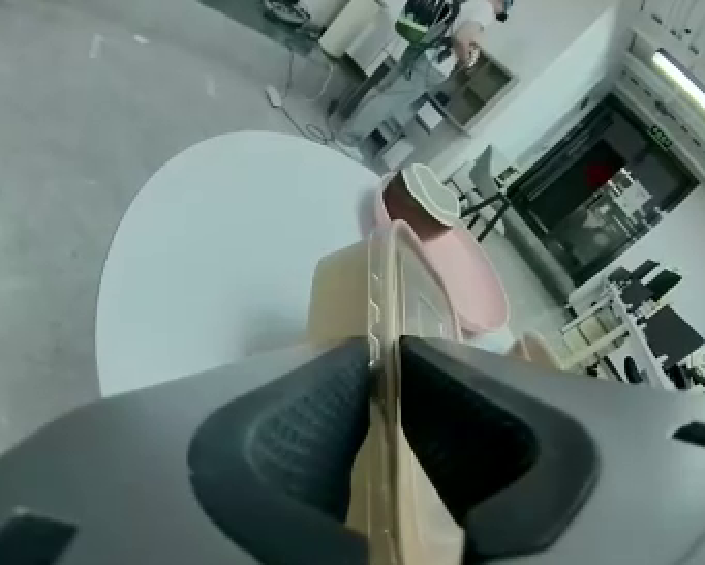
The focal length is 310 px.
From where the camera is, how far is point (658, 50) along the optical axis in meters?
1.53

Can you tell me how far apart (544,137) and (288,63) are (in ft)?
12.50

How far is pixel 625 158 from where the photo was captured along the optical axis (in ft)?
12.35

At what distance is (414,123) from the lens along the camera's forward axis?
232.9 centimetres

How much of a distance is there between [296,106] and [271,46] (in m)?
0.51

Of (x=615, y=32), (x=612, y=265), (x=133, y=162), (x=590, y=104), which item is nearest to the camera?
(x=133, y=162)

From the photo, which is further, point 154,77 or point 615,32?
point 615,32

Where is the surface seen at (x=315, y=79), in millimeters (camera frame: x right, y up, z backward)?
(-364, 1726, -2326)

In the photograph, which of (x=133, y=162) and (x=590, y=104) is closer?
(x=133, y=162)

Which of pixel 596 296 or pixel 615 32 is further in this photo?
pixel 596 296

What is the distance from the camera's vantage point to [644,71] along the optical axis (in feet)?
7.92

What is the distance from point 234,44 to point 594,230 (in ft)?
18.61

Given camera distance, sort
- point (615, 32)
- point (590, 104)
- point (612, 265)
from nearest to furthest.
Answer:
point (615, 32) < point (590, 104) < point (612, 265)

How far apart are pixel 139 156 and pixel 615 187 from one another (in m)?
6.04

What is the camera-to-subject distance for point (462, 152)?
2.52 metres

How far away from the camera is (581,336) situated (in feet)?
10.83

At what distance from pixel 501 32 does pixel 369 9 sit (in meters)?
1.42

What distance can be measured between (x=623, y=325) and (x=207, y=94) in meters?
3.46

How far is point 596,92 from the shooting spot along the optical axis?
3087mm

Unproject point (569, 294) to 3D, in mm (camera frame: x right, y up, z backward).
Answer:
(3528, -388, -4589)

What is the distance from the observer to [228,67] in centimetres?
184.8

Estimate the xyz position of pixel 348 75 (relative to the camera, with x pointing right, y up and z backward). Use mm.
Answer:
(-82, 2095, -2735)

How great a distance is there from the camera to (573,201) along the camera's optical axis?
14.661ft
